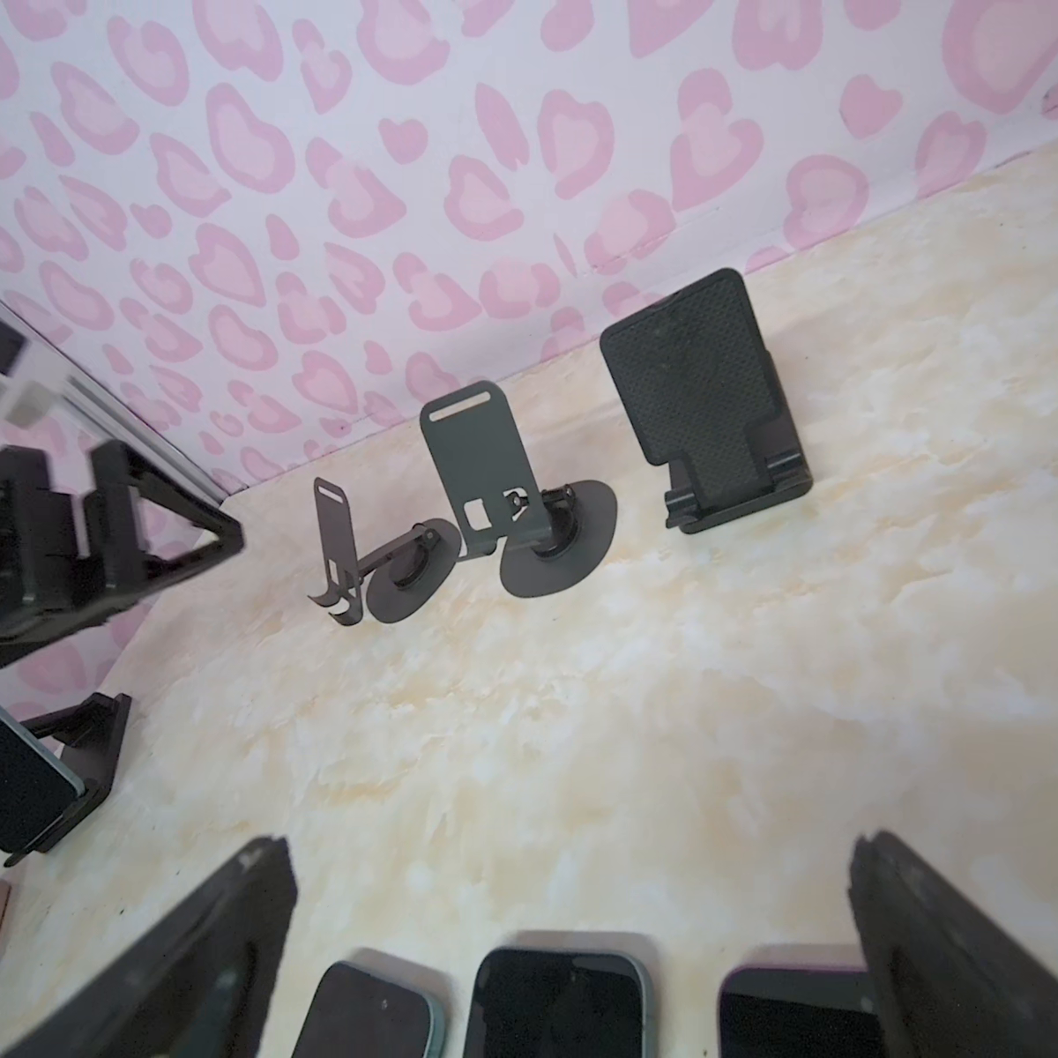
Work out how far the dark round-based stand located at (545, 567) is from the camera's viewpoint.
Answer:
35.6 centimeters
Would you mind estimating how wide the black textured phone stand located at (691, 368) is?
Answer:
6.8 centimeters
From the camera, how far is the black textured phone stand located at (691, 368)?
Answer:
27.3 centimeters
